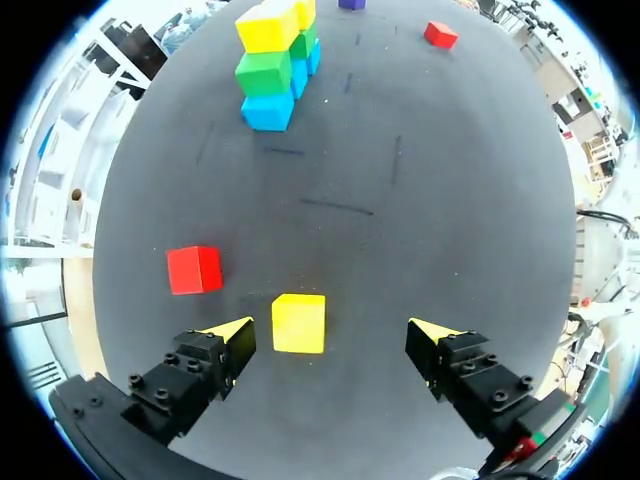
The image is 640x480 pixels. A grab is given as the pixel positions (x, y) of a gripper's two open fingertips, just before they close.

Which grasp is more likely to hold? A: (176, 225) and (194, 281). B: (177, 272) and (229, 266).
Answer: B

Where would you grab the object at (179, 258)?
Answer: [[168, 243], [242, 310]]

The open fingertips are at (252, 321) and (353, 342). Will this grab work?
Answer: Yes

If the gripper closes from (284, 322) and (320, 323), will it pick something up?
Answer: No

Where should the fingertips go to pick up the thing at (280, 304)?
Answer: [[265, 315], [341, 318]]

